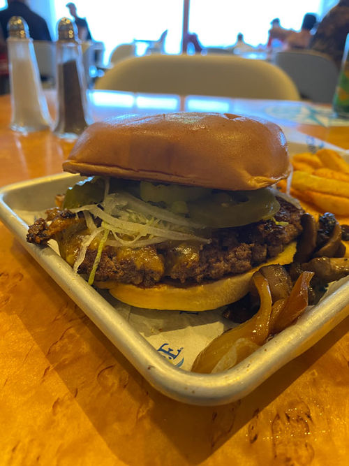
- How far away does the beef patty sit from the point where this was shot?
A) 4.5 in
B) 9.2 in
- B)
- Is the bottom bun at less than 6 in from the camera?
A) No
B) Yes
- A)
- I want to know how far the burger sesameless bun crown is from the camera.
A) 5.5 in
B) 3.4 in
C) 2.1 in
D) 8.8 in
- D)
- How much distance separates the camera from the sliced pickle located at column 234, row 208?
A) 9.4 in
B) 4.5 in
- A)
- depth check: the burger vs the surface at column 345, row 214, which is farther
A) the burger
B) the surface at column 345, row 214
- B)
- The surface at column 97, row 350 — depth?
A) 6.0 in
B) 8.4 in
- B)
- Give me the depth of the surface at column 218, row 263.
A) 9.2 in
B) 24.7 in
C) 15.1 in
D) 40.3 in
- A)
